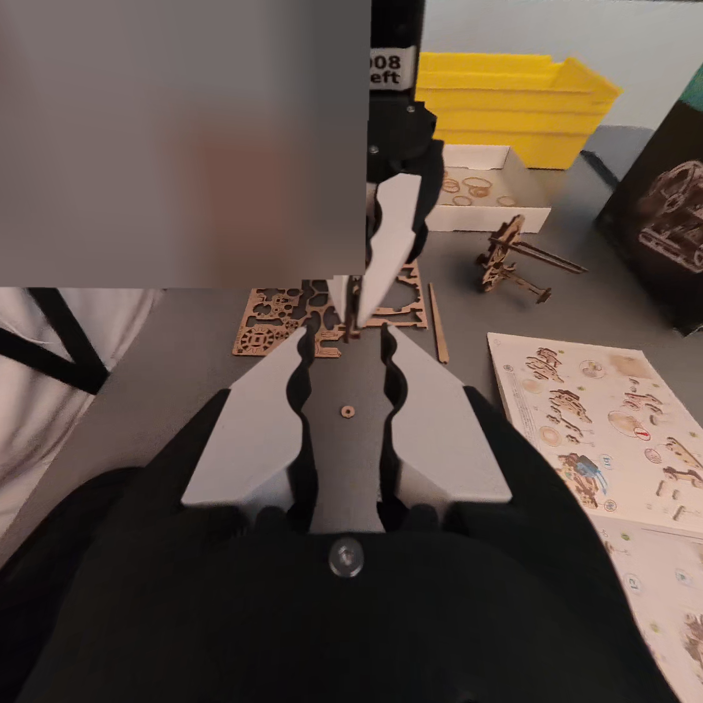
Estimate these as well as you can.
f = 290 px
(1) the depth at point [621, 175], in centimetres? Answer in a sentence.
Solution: From the viewpoint of this photo, point [621, 175] is 48 centimeters away.
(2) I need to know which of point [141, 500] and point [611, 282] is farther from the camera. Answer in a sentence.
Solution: Of point [141, 500] and point [611, 282], the more remote from the camera is point [611, 282].
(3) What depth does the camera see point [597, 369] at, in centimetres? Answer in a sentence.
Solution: As far as I can tell, point [597, 369] is 26 centimeters from the camera.
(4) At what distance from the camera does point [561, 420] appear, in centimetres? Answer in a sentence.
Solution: The camera is separated from point [561, 420] by 22 centimeters.
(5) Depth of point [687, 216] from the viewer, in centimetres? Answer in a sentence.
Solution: From where the picture was taken, point [687, 216] is about 28 centimeters away.
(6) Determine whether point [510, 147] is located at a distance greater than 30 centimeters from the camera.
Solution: Yes
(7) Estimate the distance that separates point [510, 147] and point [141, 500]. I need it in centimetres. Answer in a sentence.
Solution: Going straight from point [510, 147] to point [141, 500] covers 60 centimeters.
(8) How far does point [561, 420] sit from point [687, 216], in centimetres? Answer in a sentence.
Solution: Measured in 3D, the distance from point [687, 216] to point [561, 420] is 25 centimeters.
